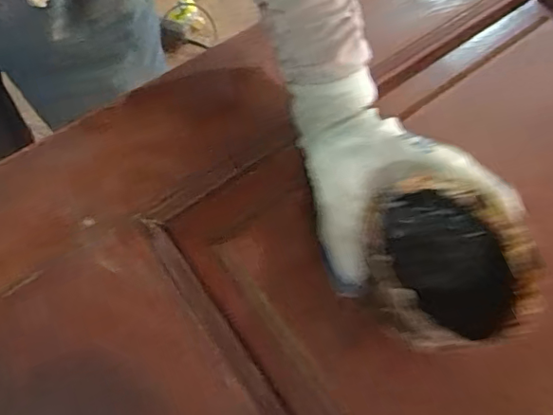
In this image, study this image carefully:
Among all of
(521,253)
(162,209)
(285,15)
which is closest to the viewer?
(521,253)

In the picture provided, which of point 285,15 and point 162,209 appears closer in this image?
point 285,15

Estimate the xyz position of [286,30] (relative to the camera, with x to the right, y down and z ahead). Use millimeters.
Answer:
(6, -118, 345)

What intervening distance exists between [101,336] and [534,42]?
0.437 meters

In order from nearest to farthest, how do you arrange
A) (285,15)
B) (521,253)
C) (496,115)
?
(521,253)
(285,15)
(496,115)

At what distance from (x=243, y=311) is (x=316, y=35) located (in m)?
0.188

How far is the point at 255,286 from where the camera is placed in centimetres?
37.2

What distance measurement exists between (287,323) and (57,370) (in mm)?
148

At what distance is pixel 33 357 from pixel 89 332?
0.118 ft

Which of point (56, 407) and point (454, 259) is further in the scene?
point (454, 259)

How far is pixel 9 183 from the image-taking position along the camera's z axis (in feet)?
1.202

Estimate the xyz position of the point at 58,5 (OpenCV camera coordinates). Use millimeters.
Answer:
(-186, -172, 417)

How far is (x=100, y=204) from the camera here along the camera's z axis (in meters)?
0.367

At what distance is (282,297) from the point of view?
37.1 cm

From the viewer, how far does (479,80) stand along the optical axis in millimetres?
486

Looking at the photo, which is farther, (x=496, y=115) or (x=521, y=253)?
(x=496, y=115)

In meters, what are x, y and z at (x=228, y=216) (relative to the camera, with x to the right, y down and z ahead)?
(-0.036, 0.005, 0.385)

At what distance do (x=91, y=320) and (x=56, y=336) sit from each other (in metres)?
0.023

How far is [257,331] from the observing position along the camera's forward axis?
364 millimetres

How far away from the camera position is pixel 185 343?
0.345m

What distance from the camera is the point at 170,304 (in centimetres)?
35.2

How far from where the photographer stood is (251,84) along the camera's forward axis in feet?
1.335

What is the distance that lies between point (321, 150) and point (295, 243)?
0.228ft
